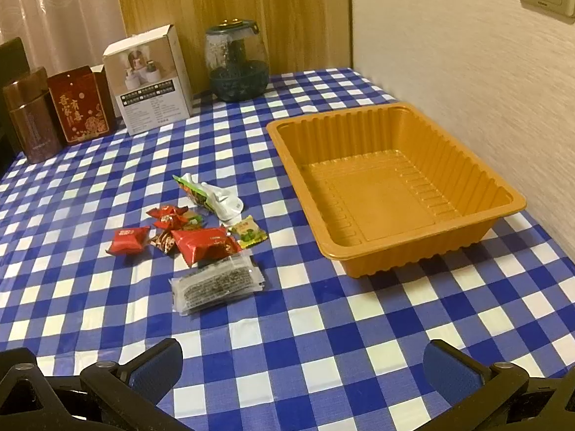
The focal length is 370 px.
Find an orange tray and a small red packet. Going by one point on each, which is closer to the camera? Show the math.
Orange tray: at (390, 192), depth ≈ 44.2 cm
Small red packet: at (198, 245), depth ≈ 35.6 cm
Compare the depths: 35.6 < 44.2
Closer: small red packet
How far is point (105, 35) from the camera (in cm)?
121.4
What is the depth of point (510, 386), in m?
0.073
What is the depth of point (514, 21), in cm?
31.1
